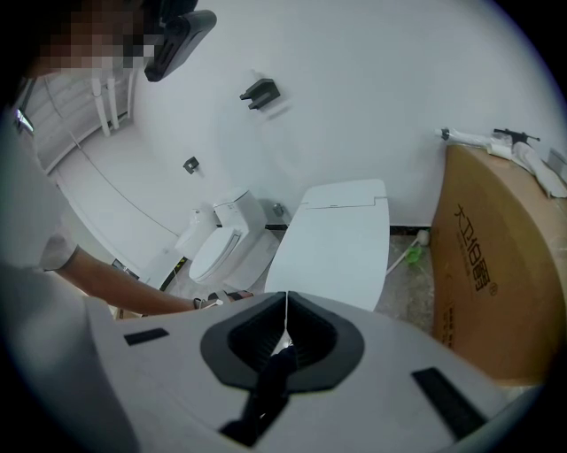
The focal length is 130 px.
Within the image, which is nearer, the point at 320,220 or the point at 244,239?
the point at 320,220

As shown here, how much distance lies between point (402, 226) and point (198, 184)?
2.161 meters

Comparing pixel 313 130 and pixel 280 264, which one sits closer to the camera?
pixel 280 264

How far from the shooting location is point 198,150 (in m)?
1.070

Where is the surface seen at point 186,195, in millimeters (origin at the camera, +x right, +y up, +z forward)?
(-1756, 544, 1996)

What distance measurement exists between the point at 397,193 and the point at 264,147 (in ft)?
2.811

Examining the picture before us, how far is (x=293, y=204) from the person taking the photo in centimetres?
107.2

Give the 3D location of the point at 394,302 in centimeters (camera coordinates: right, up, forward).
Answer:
(60.2, -42.0, 56.6)

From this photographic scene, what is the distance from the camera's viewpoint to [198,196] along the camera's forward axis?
1800 mm

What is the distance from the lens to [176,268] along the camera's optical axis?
191.7 centimetres

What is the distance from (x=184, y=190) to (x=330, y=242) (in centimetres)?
244.5

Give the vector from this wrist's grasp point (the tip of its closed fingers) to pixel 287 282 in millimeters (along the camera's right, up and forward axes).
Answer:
(10, -128, 309)

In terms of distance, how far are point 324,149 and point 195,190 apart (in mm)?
1869

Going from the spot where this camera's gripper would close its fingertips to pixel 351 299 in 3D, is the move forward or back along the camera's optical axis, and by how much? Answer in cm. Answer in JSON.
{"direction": "forward", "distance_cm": 19.0}

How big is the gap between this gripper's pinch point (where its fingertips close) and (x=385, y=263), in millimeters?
350

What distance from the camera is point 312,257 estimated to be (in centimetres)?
44.1

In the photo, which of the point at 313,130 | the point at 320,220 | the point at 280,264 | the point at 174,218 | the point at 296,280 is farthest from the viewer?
the point at 174,218

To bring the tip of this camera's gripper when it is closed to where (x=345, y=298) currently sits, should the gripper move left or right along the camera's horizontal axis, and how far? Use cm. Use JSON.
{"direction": "right", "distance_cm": 15.7}

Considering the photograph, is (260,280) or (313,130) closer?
(313,130)

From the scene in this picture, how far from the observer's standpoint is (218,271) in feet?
2.626

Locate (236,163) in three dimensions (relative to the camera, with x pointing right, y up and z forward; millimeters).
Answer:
(-405, 521, 994)

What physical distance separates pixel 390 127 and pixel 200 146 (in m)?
1.424

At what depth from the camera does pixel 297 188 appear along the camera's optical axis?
93.9 centimetres

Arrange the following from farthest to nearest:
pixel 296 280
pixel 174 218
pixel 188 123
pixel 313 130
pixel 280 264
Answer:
pixel 174 218
pixel 188 123
pixel 313 130
pixel 280 264
pixel 296 280

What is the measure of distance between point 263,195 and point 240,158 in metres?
0.357

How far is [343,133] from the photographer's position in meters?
0.544

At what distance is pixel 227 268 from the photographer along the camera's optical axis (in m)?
0.850
